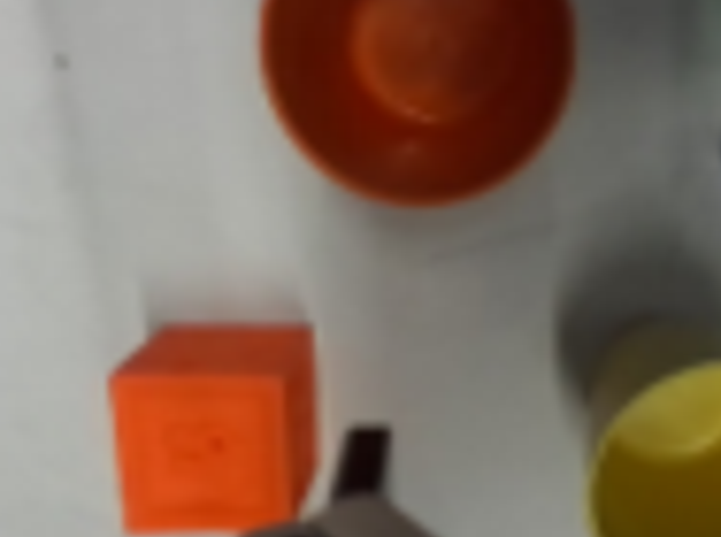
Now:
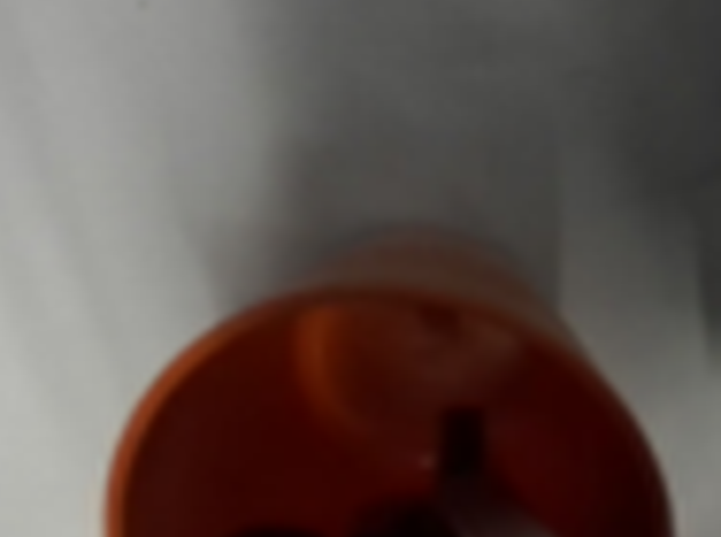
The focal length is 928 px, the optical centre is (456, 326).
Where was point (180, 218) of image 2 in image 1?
out of view
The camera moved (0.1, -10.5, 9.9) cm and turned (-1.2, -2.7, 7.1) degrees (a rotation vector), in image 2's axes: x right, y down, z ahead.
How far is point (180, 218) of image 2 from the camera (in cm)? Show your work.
Match in image 1: out of view, so can't triangulate
Depth ≈ 19.8 cm
